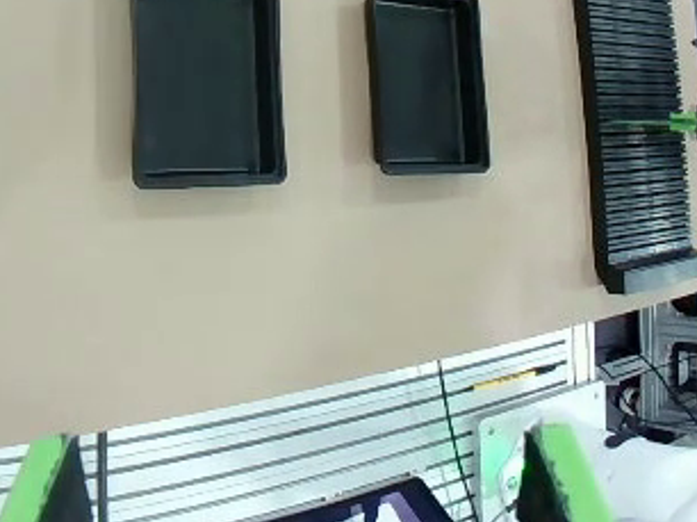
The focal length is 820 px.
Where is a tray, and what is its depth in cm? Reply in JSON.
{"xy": [203, 23], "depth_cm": 71.5}
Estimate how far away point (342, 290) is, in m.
0.780
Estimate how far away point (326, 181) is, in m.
0.773
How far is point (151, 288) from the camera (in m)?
0.688
